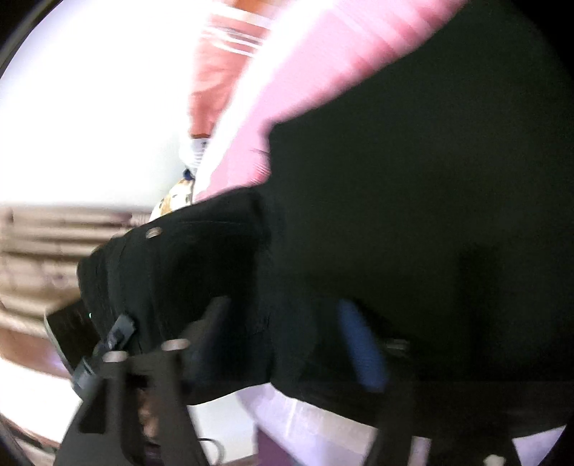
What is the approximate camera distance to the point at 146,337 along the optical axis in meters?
0.128

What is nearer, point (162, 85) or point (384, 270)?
point (384, 270)

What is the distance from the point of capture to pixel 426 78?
0.221 ft

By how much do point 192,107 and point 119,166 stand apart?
542 millimetres

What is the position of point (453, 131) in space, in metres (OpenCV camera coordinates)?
(0.069, -0.047, 0.063)

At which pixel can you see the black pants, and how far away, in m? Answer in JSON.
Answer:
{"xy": [412, 214], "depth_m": 0.079}

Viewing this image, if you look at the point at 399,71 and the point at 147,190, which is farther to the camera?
the point at 147,190

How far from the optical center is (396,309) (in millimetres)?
84

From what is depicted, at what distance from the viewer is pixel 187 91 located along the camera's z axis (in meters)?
0.504

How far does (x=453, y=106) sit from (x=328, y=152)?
0.073m

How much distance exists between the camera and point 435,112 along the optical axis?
0.223 ft

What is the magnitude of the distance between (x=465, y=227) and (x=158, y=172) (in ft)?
3.389

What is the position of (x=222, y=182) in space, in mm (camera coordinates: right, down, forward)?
(-125, -119, 411)

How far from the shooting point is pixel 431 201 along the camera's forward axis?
0.072 meters

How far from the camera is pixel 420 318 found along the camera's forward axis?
7.5 cm

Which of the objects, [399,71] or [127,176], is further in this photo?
[127,176]

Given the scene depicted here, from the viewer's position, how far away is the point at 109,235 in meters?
0.888

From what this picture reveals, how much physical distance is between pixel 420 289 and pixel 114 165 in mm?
1068
